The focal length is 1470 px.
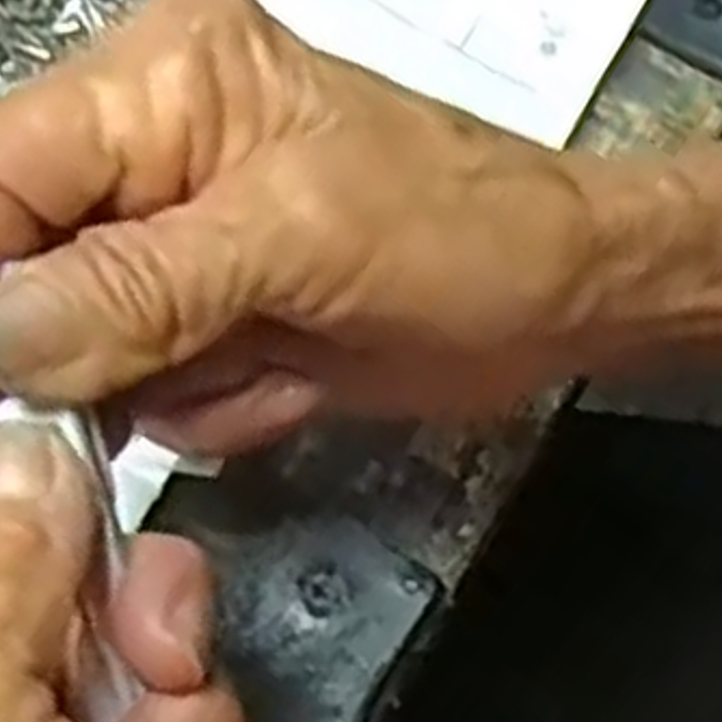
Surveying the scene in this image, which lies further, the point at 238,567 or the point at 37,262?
the point at 238,567

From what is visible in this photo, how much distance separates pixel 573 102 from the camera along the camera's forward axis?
340mm

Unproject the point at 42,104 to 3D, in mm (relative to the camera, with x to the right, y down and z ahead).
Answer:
(-46, -37, 220)

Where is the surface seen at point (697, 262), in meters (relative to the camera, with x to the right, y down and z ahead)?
(0.058, -0.017, 0.254)

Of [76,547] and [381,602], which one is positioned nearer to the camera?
[76,547]

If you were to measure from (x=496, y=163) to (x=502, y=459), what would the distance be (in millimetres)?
91

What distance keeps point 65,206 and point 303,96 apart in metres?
0.039

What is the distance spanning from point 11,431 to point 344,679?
0.090m

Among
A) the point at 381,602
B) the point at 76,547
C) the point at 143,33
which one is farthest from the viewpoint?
the point at 381,602

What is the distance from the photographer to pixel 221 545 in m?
0.284

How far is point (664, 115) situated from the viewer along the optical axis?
13.61 inches

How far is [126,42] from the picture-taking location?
227 millimetres

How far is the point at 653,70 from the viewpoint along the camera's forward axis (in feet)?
1.148

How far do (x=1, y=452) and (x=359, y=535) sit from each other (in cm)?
9.1

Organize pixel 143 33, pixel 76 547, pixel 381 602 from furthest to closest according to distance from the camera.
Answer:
pixel 381 602, pixel 143 33, pixel 76 547

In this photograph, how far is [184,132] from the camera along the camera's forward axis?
222mm

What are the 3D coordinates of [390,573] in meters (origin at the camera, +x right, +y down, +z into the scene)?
(0.006, 0.041, 0.280)

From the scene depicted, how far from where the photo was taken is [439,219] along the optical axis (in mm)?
218

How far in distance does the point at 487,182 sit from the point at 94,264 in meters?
0.060

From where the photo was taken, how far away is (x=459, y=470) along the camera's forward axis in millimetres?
302

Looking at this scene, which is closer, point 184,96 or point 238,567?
point 184,96

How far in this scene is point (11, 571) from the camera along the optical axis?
192 mm

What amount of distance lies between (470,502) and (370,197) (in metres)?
0.102
